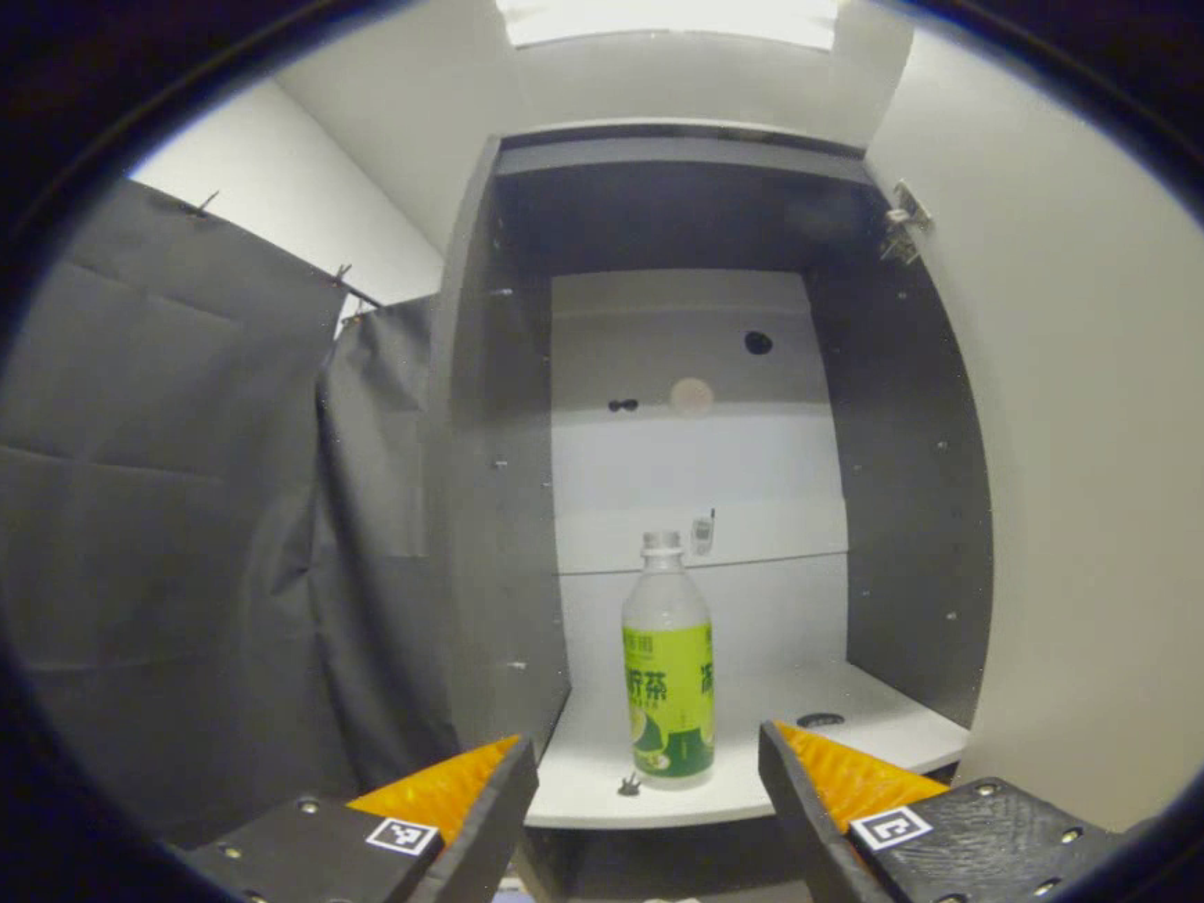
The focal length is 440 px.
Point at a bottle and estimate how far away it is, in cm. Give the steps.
Position in the image: (667, 662)
Edges: (624, 661), (713, 654)
Span in pixels = sqrt((713 - 624)**2 + (661 - 654)**2) = 89 px
Physical span ~ 5.9 cm
Distance = focal length * physical span / span in pixels = 440 * 5.9 / 89 = 29.2 cm
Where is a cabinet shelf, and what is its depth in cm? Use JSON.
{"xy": [851, 707], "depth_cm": 35.8}
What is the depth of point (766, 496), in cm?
51.9
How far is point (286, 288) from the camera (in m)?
0.742
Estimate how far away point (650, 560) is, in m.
0.289
